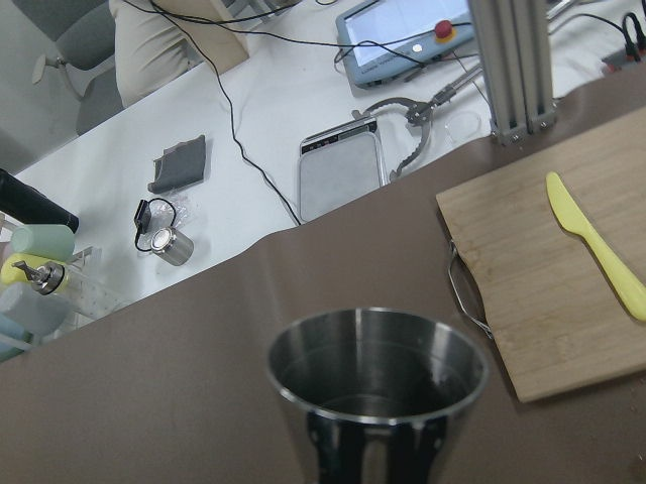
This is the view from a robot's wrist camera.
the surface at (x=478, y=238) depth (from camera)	49.6 cm
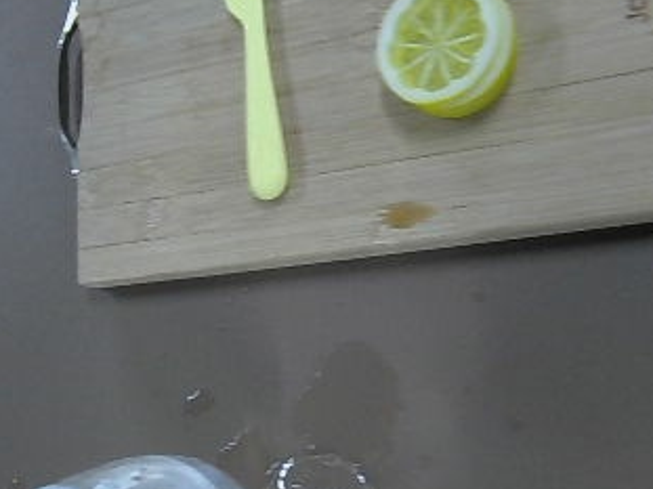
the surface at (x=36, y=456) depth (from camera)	55.6 cm
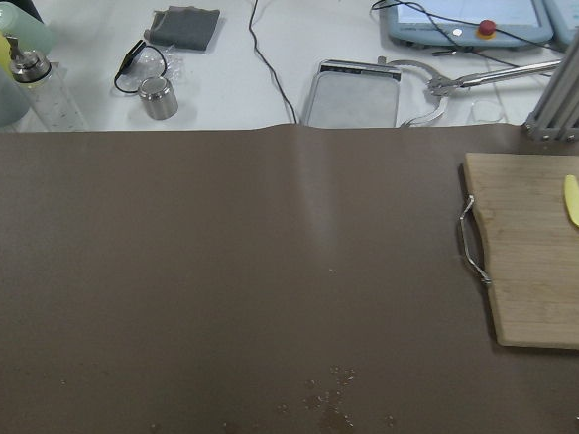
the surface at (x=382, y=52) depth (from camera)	86.4 cm
